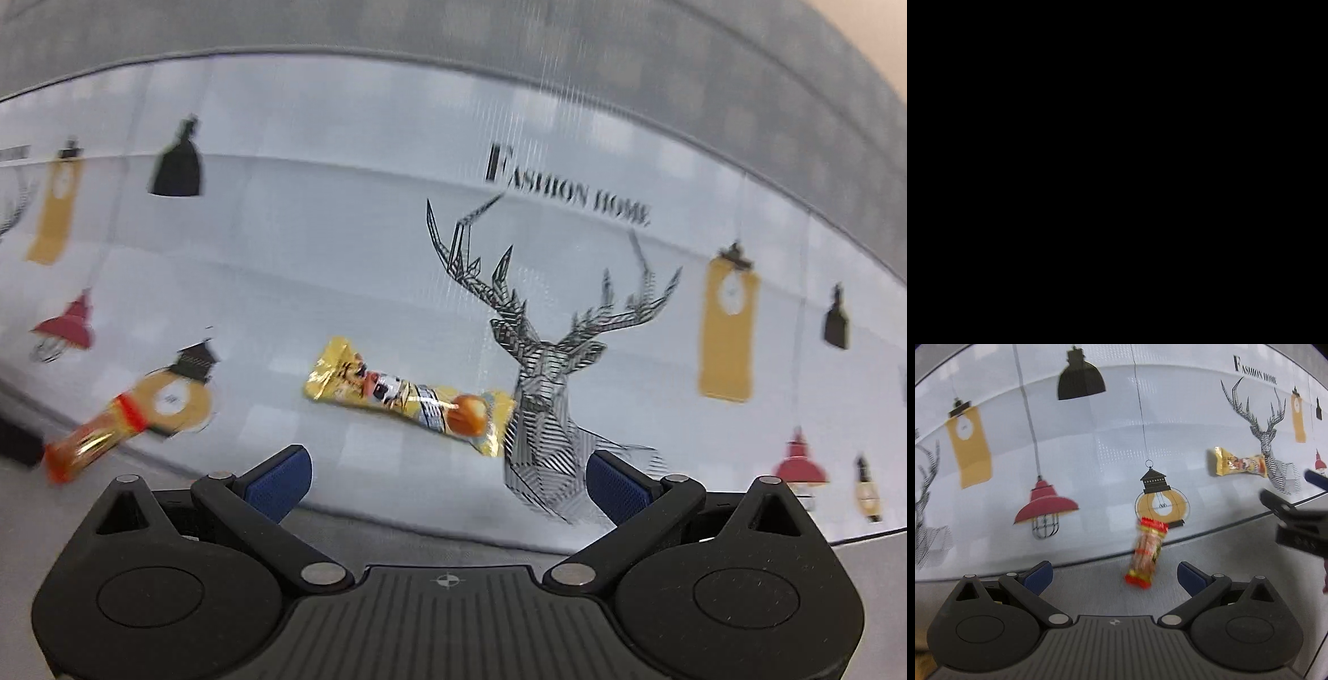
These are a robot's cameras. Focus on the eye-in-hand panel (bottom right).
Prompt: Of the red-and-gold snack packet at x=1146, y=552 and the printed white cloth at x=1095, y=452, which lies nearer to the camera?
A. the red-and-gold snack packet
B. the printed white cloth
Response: A.

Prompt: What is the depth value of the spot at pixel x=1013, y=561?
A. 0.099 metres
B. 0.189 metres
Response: B.

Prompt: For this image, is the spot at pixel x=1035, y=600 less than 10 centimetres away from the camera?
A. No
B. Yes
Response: B.

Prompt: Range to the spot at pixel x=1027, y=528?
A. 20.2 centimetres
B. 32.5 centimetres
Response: A.

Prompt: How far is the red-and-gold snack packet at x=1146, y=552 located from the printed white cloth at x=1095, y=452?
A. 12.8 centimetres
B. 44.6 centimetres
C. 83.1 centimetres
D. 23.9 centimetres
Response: A.

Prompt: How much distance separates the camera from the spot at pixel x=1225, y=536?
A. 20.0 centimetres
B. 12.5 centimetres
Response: A.

